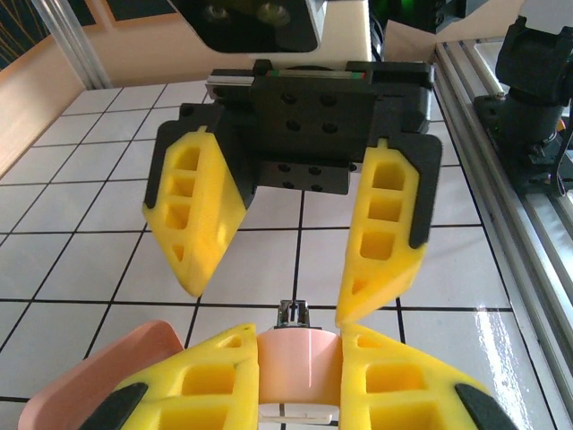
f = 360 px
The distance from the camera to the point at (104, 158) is 23 inches.
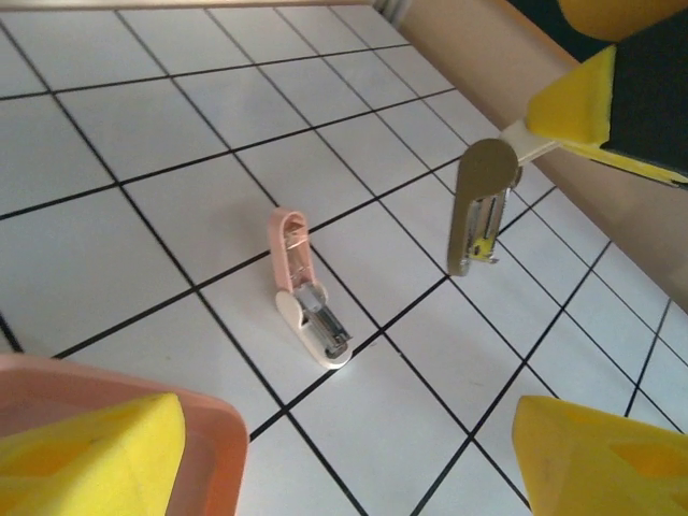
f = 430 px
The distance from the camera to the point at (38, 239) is 10 inches.
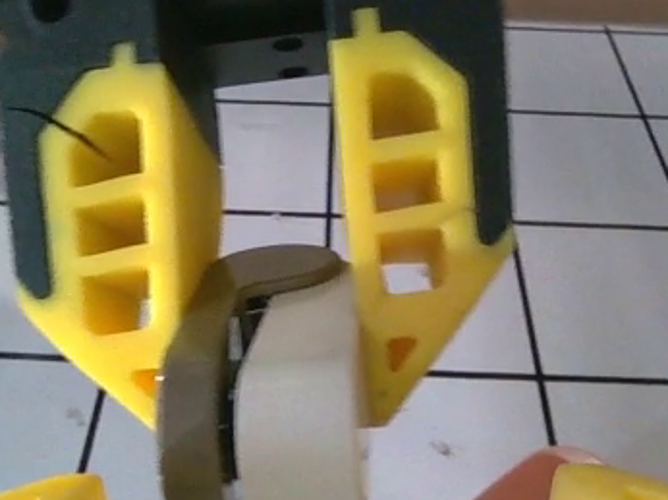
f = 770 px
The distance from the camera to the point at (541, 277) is 16 inches.
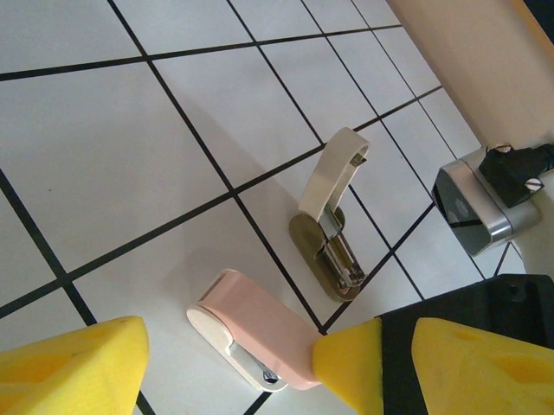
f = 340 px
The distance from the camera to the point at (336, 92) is 12 inches.
